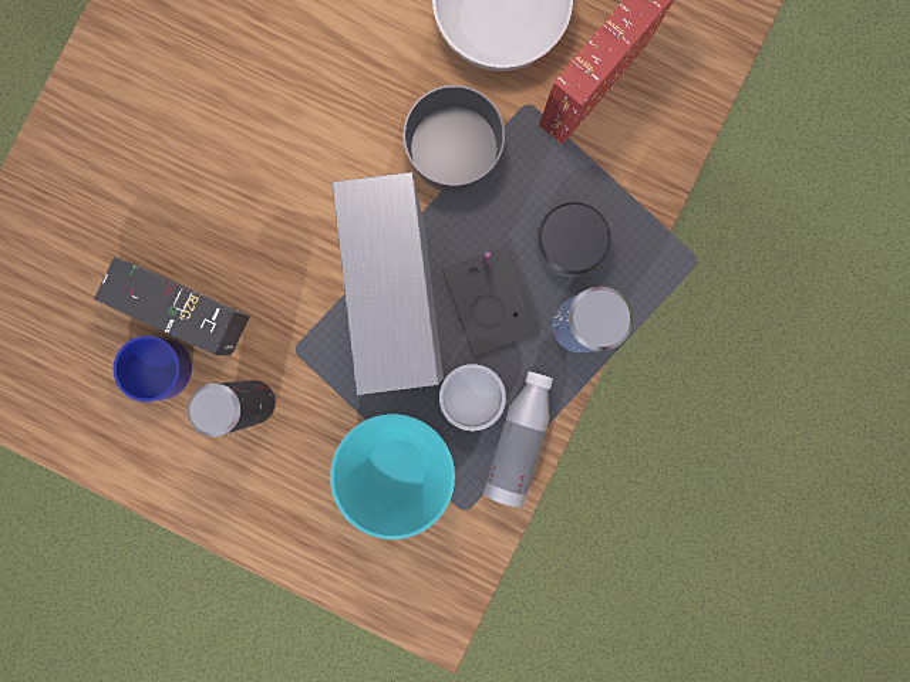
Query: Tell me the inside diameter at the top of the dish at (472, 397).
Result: About 6.8 centimeters
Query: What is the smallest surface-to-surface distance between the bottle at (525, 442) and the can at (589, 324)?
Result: About 4.0 centimeters
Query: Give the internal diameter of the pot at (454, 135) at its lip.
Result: About 11.2 centimeters
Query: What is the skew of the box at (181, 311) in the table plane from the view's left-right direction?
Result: About 25 deg
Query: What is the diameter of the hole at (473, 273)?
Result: About 1.5 centimeters
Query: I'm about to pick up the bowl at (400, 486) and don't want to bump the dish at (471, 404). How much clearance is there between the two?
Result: About 2.6 centimeters
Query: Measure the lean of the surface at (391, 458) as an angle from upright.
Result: About 90 deg
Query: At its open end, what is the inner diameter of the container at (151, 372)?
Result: About 6.9 centimeters
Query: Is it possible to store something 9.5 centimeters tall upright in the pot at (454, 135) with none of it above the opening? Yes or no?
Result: No
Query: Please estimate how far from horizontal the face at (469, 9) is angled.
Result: About 0 deg
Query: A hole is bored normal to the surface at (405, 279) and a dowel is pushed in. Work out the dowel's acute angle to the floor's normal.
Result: About 0 deg
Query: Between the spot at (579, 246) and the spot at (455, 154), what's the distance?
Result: About 18.9 centimeters
